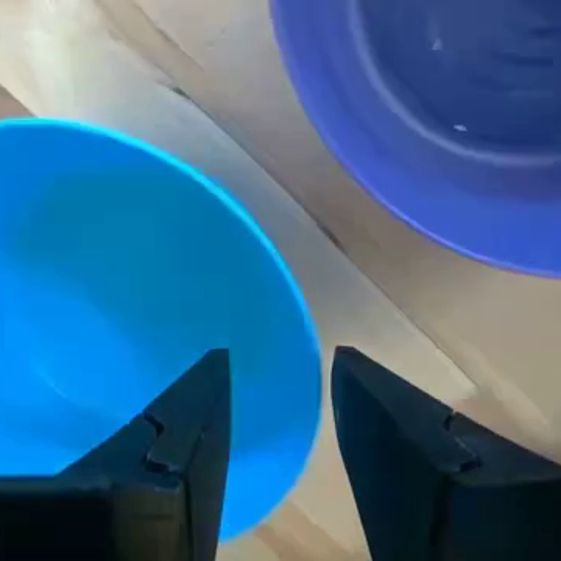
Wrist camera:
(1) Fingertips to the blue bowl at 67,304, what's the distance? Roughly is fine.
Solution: Looks like 8 cm.
